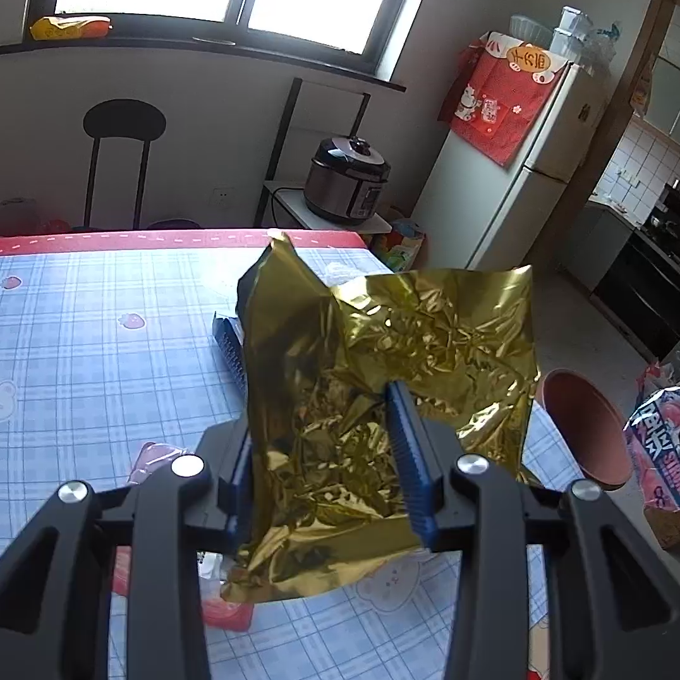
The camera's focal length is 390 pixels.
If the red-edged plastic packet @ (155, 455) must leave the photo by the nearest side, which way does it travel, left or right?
left
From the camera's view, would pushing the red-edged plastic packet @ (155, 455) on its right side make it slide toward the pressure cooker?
no
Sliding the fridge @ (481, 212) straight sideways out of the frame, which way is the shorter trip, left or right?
right
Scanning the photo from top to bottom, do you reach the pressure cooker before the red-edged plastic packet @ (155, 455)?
yes
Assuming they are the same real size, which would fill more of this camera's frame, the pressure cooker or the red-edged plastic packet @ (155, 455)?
the red-edged plastic packet
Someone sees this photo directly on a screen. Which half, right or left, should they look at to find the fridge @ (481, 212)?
right
